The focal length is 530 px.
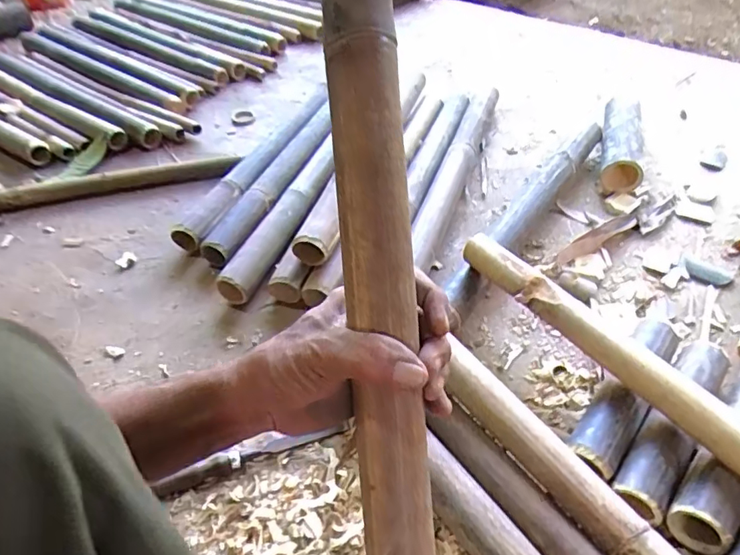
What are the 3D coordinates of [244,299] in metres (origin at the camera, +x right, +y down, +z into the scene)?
(-0.190, 0.034, 0.807)

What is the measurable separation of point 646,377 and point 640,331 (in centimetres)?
13.9

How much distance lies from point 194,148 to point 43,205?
1.035 feet

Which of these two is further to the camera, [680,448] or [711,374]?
[711,374]

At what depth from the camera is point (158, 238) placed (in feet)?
3.027

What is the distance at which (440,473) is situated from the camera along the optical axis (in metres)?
0.556

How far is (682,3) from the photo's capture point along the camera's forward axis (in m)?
2.031

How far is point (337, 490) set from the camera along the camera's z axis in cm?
60.3

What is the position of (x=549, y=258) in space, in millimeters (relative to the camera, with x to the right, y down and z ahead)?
(289, -31, 855)

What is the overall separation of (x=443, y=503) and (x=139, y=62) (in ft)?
4.223

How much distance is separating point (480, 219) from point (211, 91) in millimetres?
750

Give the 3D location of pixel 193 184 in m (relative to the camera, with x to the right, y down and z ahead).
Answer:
(-0.342, -0.179, 1.028)

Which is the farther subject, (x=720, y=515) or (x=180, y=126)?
(x=180, y=126)

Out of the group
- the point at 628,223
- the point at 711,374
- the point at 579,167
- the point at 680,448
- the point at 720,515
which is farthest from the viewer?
the point at 579,167

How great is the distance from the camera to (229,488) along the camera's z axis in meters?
0.612

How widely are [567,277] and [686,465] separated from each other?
32.1 centimetres

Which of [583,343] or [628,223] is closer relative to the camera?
[583,343]

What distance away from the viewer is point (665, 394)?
1.880 feet

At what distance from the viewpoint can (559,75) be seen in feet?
4.349

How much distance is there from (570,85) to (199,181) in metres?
0.901

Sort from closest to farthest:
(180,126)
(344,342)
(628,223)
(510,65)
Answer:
(344,342) < (628,223) < (180,126) < (510,65)

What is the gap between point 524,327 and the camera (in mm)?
771

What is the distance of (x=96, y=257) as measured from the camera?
901 millimetres
